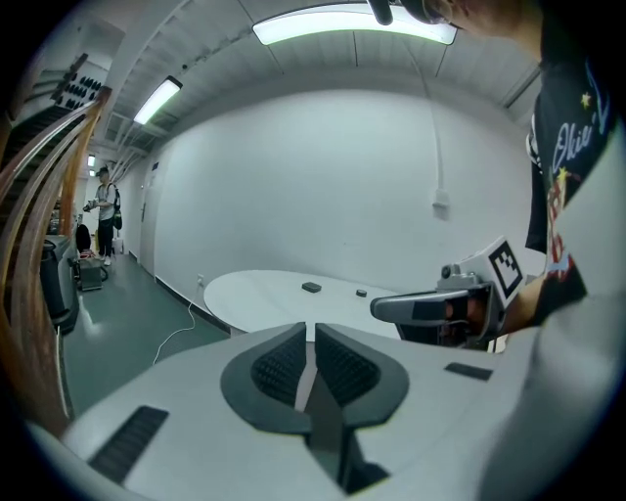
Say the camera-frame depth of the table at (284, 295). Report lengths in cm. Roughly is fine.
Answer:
54 centimetres
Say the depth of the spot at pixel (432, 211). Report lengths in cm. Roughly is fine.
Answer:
72 centimetres
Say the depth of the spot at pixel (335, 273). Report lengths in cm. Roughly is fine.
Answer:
89 centimetres
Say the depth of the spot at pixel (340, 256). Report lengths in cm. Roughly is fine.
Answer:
88 centimetres
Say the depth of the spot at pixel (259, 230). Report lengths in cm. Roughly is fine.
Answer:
102 centimetres
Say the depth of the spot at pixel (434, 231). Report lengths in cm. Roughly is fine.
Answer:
73 centimetres
